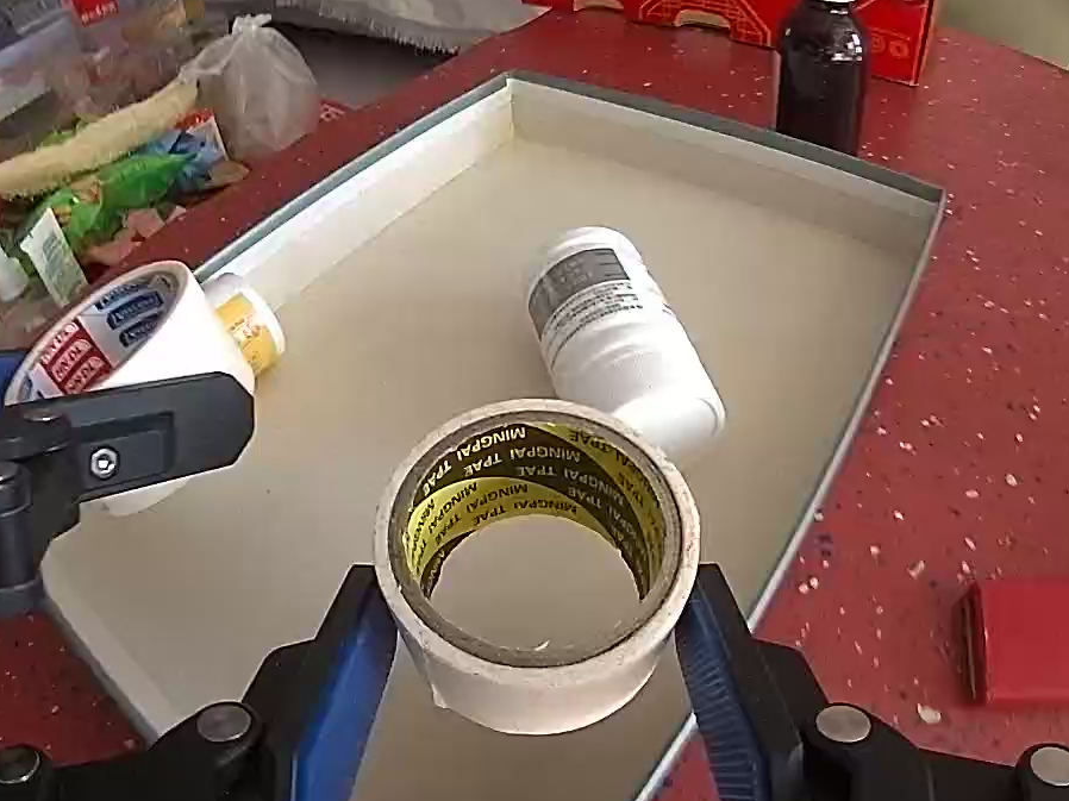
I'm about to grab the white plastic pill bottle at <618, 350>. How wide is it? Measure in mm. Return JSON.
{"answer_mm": 37}
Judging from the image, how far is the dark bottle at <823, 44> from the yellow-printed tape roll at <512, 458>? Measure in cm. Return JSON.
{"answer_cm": 23.4}
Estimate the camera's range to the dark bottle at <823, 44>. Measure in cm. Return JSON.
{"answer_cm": 25.5}
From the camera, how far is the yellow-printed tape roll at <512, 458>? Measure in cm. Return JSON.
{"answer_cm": 12.1}
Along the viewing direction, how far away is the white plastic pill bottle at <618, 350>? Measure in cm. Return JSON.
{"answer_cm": 18.0}
